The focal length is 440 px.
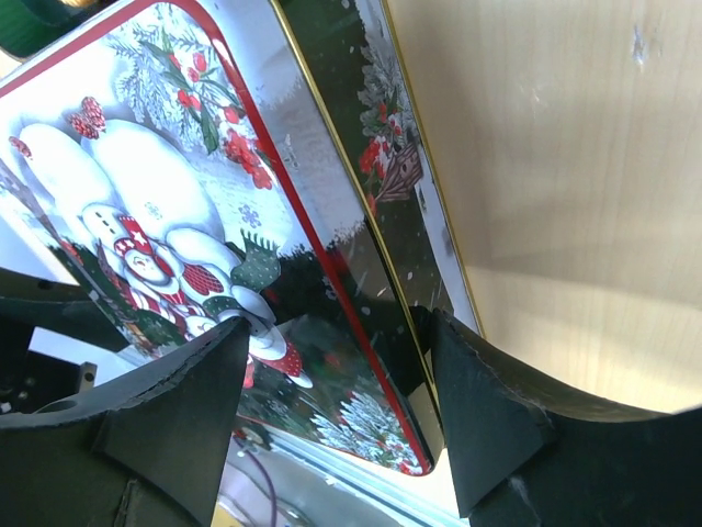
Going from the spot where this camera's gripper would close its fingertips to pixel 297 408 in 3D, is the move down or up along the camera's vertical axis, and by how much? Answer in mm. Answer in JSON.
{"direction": "down", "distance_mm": 38}

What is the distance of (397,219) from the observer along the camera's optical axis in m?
0.122

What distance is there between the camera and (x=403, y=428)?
0.468 ft

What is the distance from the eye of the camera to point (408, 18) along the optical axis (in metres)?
0.117

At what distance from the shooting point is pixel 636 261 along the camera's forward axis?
0.126 m

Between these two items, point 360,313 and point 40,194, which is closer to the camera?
point 360,313

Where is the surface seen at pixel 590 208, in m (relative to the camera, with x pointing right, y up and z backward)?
(0.068, 0.017, -0.123)

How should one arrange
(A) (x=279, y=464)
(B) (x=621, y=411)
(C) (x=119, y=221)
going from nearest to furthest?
(B) (x=621, y=411)
(C) (x=119, y=221)
(A) (x=279, y=464)

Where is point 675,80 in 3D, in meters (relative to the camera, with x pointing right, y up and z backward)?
(0.071, 0.041, -0.094)

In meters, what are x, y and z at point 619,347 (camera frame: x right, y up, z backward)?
(0.093, -0.028, -0.149)

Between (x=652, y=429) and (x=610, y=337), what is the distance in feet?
0.403

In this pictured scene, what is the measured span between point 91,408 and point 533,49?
0.400 ft

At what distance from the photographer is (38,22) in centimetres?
20.5

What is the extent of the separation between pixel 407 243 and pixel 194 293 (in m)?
0.080

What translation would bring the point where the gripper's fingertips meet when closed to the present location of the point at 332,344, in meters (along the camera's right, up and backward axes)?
(-0.001, -0.004, 0.019)

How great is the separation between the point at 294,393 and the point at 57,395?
0.188 meters

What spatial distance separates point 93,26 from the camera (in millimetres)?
101

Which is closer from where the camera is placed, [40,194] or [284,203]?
[284,203]

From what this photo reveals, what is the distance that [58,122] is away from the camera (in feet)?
0.428

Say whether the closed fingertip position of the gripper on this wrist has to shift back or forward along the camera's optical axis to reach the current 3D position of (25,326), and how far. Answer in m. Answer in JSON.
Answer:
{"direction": "forward", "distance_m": 0.103}

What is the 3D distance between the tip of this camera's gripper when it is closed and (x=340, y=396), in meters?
0.026

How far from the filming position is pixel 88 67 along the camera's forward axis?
11.0cm

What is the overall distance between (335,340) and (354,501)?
16.78 inches

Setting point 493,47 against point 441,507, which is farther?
point 441,507

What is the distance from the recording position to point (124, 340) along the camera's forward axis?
0.901 ft

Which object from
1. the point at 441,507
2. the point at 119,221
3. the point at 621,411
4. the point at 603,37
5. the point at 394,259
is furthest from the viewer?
the point at 441,507

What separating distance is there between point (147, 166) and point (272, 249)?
4.4 centimetres
